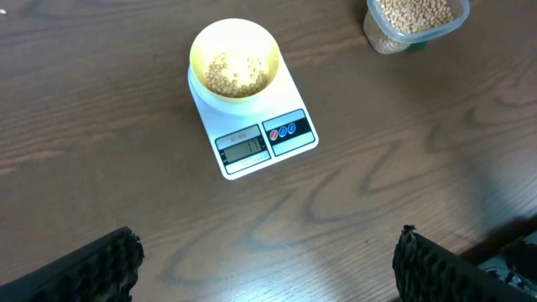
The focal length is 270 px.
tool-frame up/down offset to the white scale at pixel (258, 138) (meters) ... 0.086 down
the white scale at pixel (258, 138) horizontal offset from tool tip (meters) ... 0.019 left
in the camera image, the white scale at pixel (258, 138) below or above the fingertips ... above
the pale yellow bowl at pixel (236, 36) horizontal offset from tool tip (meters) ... 0.049 left
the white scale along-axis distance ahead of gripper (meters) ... 0.294
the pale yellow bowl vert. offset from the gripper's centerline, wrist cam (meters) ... 0.049 up
